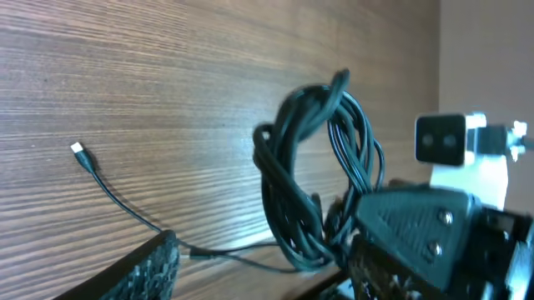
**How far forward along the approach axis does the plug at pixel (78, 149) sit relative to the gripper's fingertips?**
13.9 cm

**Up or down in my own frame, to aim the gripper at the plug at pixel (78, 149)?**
down

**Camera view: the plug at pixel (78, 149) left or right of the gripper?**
left

